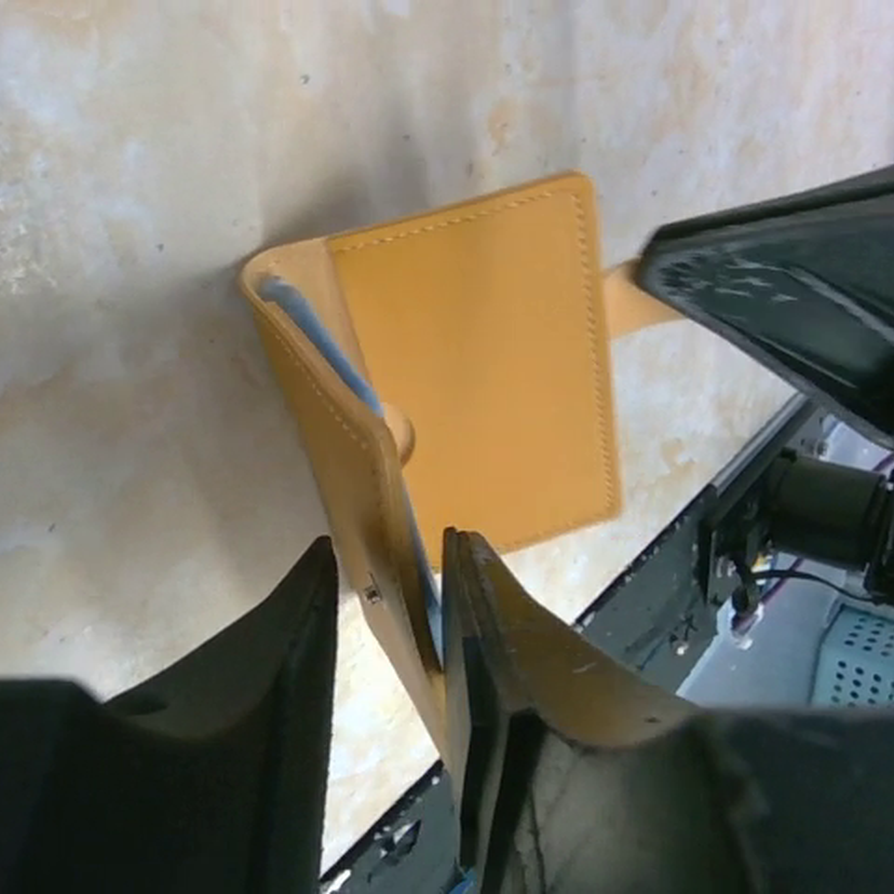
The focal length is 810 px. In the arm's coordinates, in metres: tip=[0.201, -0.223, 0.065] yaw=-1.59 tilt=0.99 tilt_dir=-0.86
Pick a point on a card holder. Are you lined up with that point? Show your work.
Card holder: pixel (438, 317)
Where the gripper would land if lowered straight down: (218, 486)
Error right in the image ≈ 0.051 m
Error up in the image ≈ 0.036 m
Image right, in the arm's axes = (cos(yaw), sin(yaw)) = (cos(-1.59), sin(-1.59)) = (-0.019, -1.000)
Image up, in the arm's axes = (-sin(yaw), cos(yaw)) = (1.000, -0.019)
Move = error right * image right + error up * image up = 0.051 * (-0.019, -1.000) + 0.036 * (1.000, -0.019) = (0.035, -0.052) m
Goal = tip + move = (0.201, -0.223) + (0.035, -0.052) = (0.236, -0.275) m
Distance to move = sqrt(0.035^2 + (-0.052)^2) = 0.063 m
Lined up (within 0.02 m)? 0.063 >= 0.02, so no
